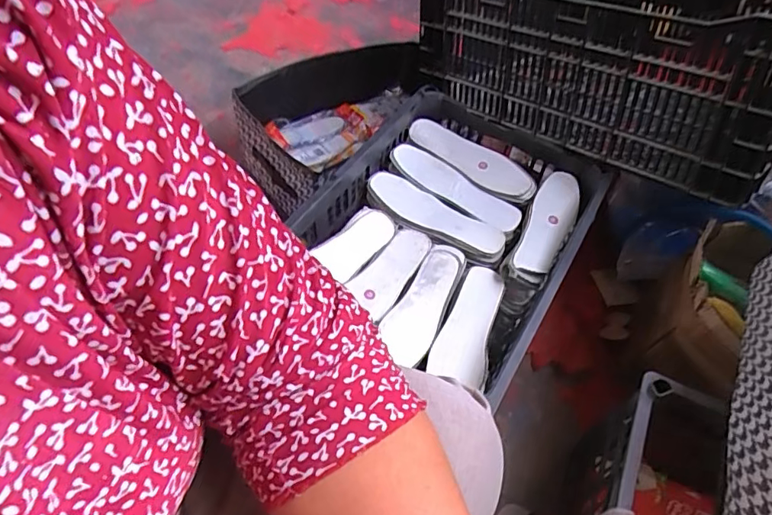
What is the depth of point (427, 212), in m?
0.775
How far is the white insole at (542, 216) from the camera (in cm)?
76.6
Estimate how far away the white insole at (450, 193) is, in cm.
81.5
